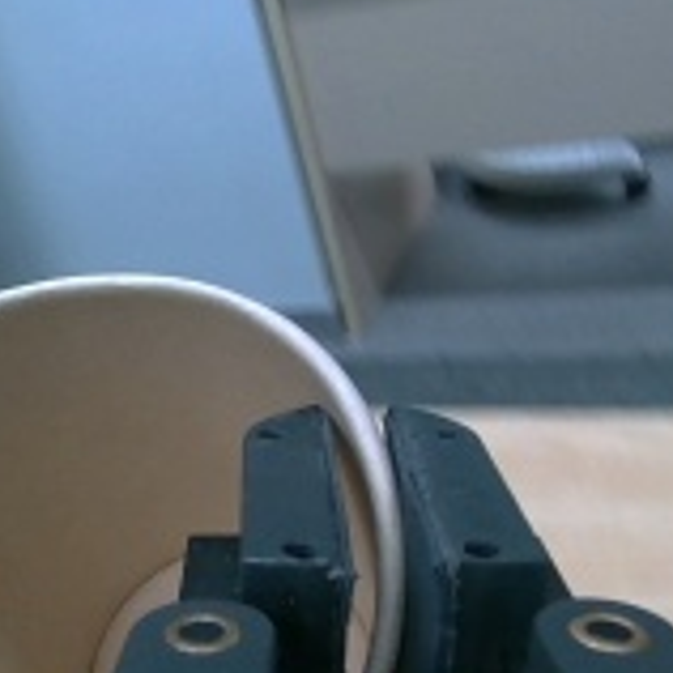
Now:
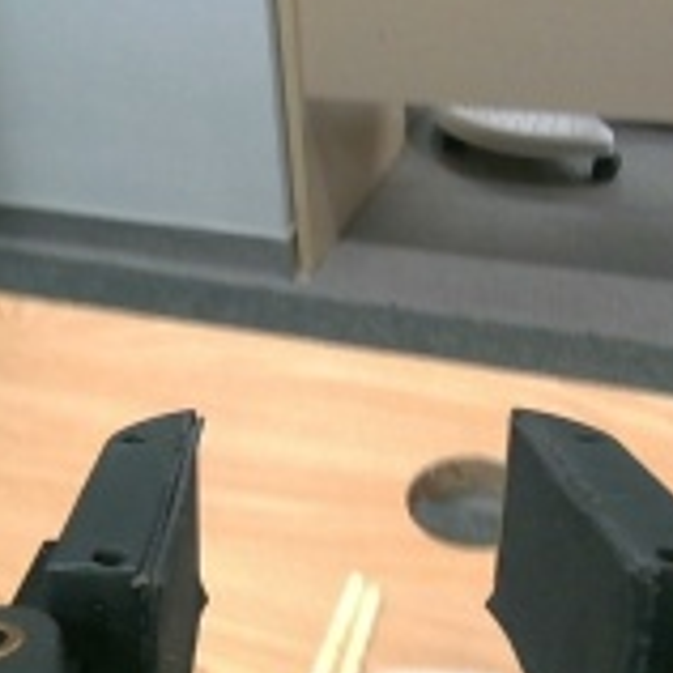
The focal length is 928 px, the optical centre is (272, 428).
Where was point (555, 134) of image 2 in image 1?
[581, 163]
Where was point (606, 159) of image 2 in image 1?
[637, 179]
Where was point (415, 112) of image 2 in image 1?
[440, 166]
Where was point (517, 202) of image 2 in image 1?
[553, 235]
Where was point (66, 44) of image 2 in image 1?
[99, 162]
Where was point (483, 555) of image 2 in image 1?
hidden
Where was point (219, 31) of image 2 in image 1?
[236, 126]
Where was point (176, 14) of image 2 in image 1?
[195, 118]
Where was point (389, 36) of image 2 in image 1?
[395, 103]
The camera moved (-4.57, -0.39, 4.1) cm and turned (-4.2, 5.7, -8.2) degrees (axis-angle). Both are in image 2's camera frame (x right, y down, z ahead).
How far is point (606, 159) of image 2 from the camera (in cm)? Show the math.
Match in image 1: (637, 179)
Lens distortion: small
Without the rotation = (637, 179) rotated by (4.2, -5.7, 8.2) degrees = (576, 163)
Parallax in x = 576 − 606 = -30 px
Pixels from centre = 576 − 272 = 304 px
Depth = (focal length × move right − pixels from centre × move ahead) / parallax = (928 × (-4.57) − 304 × 4.1) / (-30) = (-4240.96 − 1246.4) / (-30) = -5487.36 / (-30) = 182.9 cm
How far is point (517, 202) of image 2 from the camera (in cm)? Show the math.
Match in image 1: (553, 235)
Lens distortion: small
Without the rotation = (553, 235) rotated by (4.2, -5.7, 8.2) degrees = (488, 205)
Parallax in x = 488 − 517 = -29 px
Pixels from centre = 488 − 272 = 216 px
Depth = (focal length × move right − pixels from centre × move ahead) / parallax = (928 × (-4.57) − 216 × 4.1) / (-29) = (-4240.96 − 885.6) / (-29) = -5126.56 / (-29) = 176.8 cm
